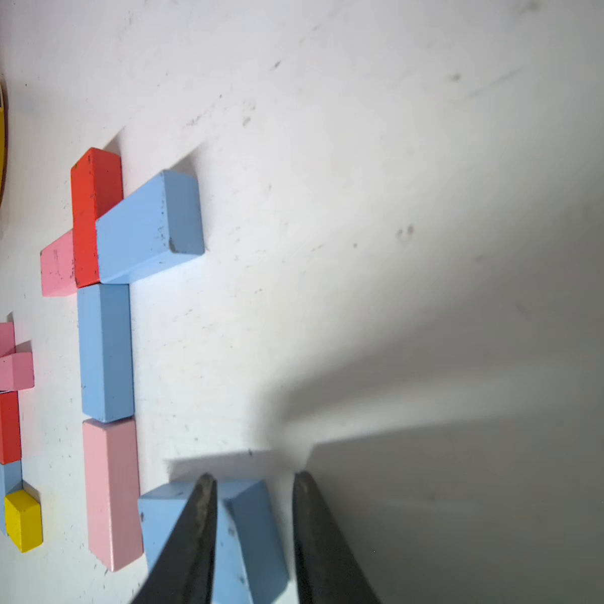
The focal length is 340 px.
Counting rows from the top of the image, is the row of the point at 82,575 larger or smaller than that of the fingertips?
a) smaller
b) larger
b
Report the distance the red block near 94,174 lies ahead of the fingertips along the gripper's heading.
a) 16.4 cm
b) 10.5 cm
b
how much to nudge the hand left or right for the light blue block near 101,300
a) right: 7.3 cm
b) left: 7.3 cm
b
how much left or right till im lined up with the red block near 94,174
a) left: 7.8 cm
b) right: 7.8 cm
a
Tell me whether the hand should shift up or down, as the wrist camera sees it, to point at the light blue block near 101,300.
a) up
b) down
a
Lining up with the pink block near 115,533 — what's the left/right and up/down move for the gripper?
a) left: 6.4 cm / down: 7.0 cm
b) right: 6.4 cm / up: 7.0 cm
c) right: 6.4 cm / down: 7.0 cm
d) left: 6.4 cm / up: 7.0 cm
a
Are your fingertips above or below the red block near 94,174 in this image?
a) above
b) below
b
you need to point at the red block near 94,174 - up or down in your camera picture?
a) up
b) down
a
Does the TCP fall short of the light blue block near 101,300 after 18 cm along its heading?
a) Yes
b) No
b
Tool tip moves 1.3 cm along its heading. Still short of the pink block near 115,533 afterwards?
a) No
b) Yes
b
